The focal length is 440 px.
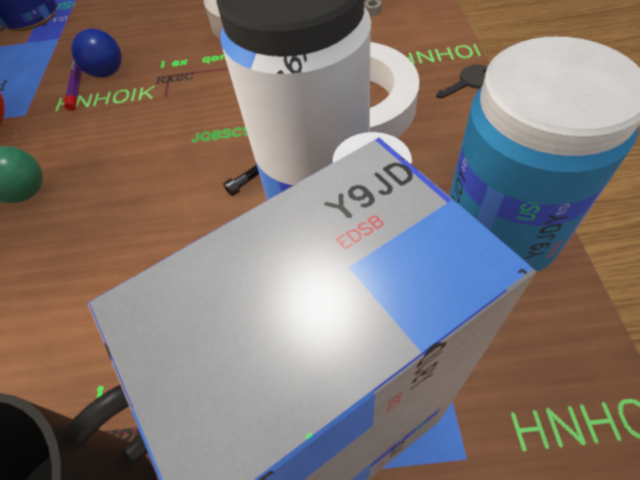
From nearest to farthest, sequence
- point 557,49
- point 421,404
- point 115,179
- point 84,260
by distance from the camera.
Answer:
point 421,404, point 557,49, point 84,260, point 115,179

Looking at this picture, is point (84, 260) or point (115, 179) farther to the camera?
point (115, 179)

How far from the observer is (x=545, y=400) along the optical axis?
0.231 meters

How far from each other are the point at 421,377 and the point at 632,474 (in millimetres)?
181

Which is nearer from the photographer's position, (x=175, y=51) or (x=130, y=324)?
(x=130, y=324)

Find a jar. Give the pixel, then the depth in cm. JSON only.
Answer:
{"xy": [546, 141], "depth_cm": 18.4}

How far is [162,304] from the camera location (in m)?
0.102

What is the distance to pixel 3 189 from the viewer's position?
0.317m

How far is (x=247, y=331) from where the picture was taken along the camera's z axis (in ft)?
0.315

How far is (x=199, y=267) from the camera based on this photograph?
0.106 meters

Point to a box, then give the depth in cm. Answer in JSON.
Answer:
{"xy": [311, 327], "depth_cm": 9.5}

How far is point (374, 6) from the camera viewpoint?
0.444 metres

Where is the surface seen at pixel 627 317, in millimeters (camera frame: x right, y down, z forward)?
(689, 174, 982)

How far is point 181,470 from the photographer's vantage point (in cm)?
8.2

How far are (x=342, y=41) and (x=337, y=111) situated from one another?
0.107 feet

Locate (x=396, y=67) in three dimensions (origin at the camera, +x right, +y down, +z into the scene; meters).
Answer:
(0.063, -0.142, 0.361)

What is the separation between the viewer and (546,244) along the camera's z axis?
0.238 m

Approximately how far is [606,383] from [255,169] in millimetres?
258

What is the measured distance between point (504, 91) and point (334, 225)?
129 mm
